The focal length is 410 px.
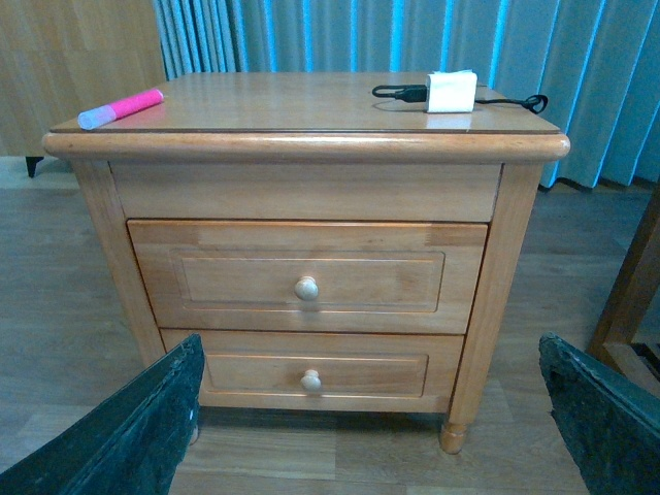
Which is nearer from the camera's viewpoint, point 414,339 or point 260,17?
point 414,339

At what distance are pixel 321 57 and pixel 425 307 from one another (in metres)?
1.26

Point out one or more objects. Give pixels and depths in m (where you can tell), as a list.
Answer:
- larger round knob [306,290]: 0.441 m
- shallower drawer [315,376]: 0.521 m
- black cable [414,94]

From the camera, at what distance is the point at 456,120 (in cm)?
39.8

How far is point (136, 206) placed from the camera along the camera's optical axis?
1.367 feet

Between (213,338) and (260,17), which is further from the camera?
(260,17)

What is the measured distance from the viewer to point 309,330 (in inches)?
19.42

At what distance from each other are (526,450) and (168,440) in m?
0.70

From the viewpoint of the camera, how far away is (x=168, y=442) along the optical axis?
0.277 ft

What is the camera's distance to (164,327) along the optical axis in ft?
1.66

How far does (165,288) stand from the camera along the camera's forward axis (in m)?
0.47

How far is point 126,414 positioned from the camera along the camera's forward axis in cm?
7.3

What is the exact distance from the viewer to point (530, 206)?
0.40 meters

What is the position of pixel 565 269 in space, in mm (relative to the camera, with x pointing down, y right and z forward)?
(47, 645, 1119)

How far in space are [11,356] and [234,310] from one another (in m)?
0.66

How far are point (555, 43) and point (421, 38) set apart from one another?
51.5cm

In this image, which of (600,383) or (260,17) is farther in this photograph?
(260,17)

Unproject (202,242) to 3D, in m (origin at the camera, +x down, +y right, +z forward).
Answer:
(-0.010, -0.136, 0.434)
